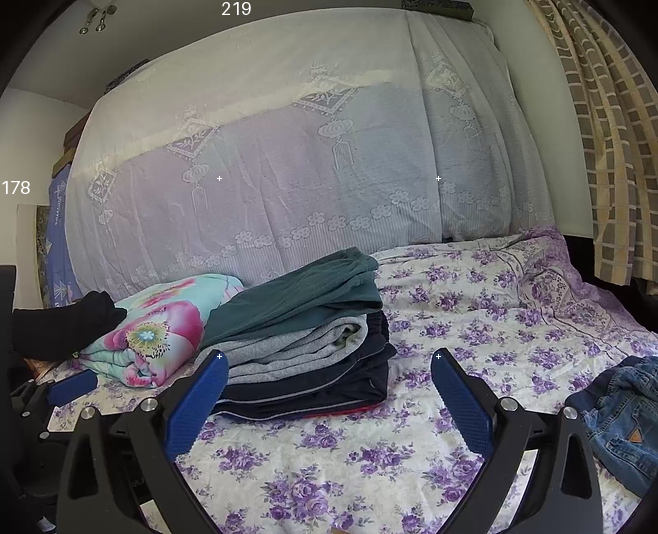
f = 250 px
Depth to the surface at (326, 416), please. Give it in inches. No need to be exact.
Approximately 12 inches

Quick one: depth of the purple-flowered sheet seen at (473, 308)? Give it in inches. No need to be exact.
Approximately 19 inches

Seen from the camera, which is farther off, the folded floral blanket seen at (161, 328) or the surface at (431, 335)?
The surface at (431, 335)

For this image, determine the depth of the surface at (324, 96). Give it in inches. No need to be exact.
Approximately 24 inches

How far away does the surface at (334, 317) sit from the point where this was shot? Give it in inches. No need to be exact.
Approximately 11 inches

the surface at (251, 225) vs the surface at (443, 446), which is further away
The surface at (251, 225)

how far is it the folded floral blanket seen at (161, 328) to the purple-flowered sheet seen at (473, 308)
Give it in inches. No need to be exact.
Approximately 25 inches

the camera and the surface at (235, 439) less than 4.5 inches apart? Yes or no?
No

